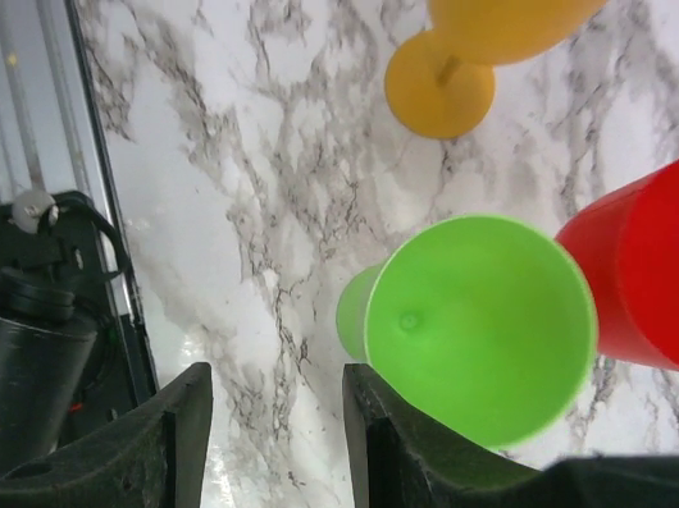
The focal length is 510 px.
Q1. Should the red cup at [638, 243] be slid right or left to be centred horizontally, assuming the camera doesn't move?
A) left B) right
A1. A

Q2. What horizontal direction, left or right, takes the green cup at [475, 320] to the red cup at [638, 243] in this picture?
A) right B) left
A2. A

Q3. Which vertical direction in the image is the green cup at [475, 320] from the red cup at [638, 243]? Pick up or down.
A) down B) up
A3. A

